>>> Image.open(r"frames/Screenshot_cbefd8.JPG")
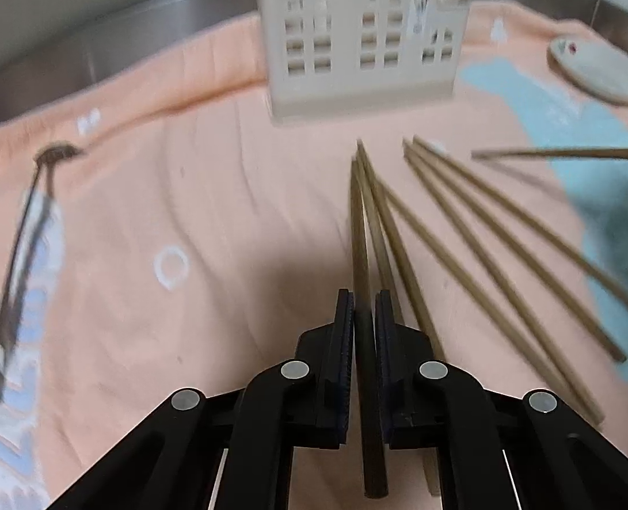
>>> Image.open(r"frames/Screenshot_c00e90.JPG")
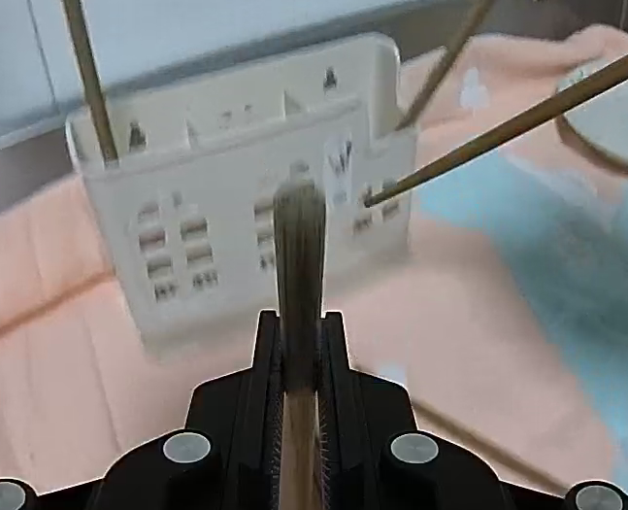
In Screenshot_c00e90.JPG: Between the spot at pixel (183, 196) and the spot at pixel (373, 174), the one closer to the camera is the spot at pixel (183, 196).
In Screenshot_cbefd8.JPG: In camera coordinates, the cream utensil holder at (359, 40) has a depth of 248 mm.
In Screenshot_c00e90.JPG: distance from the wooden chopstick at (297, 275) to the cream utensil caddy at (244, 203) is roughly 200 mm
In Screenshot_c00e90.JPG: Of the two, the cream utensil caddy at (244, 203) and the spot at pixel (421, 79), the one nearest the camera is the cream utensil caddy at (244, 203).
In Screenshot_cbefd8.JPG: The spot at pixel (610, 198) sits 225 mm from the camera.
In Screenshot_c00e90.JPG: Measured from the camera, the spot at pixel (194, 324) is 348 mm away.
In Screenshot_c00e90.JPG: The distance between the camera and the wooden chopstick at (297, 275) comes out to 109 mm.
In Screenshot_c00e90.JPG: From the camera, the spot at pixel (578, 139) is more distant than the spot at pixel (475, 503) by 430 mm.
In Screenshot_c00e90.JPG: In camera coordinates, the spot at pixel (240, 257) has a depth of 327 mm.
